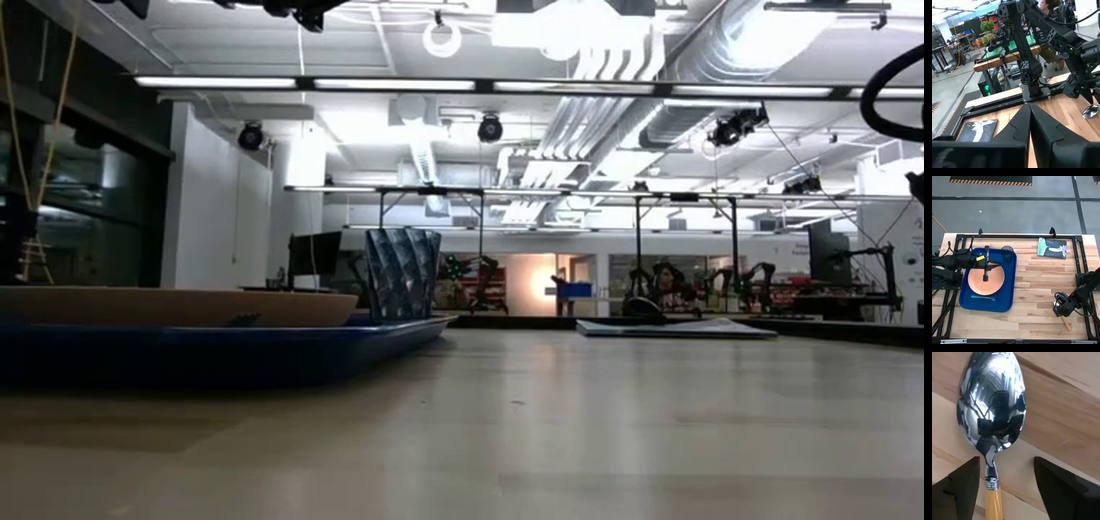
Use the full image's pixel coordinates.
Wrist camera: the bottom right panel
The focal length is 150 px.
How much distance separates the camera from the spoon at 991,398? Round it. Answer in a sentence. It's about 8 cm away.
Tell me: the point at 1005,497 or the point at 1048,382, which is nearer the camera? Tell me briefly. The point at 1048,382, I think.
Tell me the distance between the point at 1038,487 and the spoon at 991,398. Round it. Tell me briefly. Roughly 6 cm.
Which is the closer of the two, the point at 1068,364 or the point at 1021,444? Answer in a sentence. The closer one is the point at 1068,364.
